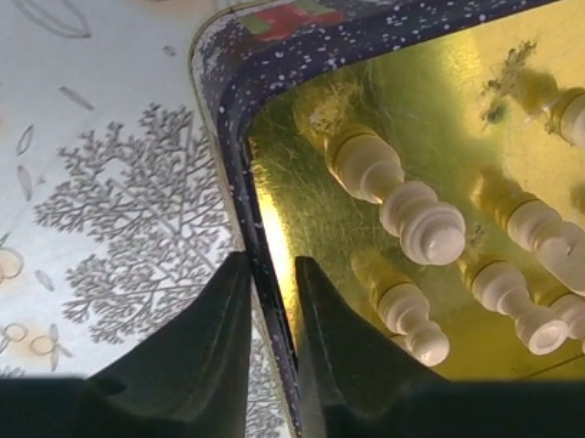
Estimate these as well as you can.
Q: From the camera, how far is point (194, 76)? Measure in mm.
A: It's 156 mm away.
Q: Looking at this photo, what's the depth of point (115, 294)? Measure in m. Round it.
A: Looks like 0.18 m.
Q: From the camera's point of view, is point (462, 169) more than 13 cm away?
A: Yes.
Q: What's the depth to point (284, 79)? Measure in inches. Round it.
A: Estimated at 4 in.
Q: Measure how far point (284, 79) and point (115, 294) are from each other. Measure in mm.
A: Estimated: 104 mm.
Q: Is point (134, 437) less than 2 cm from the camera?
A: No.
